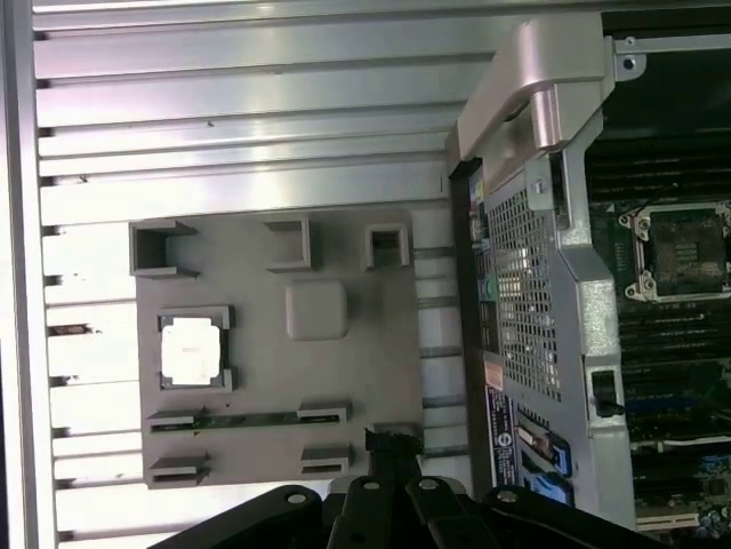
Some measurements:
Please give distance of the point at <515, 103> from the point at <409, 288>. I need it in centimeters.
~17.1 cm
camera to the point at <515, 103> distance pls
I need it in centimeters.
~21.8 cm
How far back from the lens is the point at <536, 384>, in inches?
~9.8 in
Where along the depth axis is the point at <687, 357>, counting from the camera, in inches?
~13.6 in
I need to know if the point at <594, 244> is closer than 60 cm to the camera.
yes
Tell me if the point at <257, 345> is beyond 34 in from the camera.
no
